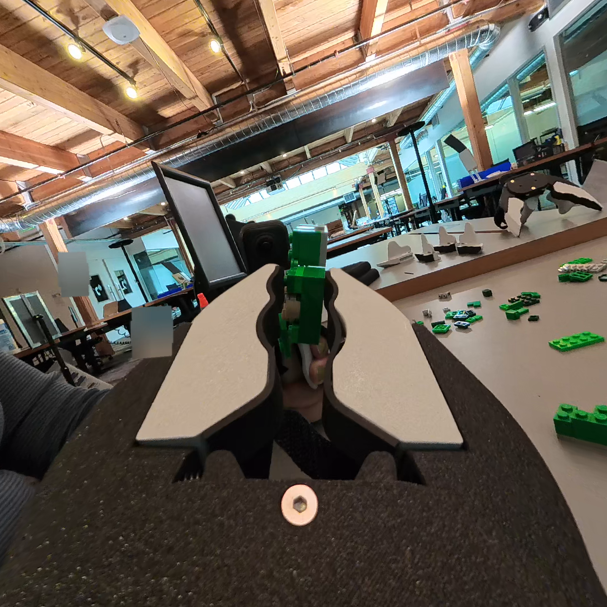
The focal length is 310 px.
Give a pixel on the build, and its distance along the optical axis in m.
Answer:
[303, 295], 0.130 m

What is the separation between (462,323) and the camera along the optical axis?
1.176ft

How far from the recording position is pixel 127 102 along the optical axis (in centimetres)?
410.8

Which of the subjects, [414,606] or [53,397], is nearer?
[414,606]

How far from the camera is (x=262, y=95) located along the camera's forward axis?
4569mm

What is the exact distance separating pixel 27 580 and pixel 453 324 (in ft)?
1.319

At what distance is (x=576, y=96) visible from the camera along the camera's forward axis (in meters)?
4.282

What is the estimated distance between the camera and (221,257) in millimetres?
817

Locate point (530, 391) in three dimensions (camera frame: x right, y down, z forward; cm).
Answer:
(16.3, 6.2, 22.2)

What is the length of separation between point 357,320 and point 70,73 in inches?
191.90

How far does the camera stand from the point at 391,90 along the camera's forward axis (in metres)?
4.666

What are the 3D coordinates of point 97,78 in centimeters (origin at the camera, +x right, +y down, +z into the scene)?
(-243.7, -267.2, 352.6)

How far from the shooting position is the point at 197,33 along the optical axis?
3.353 metres

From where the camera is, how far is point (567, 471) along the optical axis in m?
0.159

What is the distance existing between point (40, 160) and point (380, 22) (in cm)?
487.4

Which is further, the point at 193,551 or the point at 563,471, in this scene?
the point at 563,471

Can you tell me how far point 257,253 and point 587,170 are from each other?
3902 millimetres

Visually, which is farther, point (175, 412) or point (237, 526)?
point (175, 412)
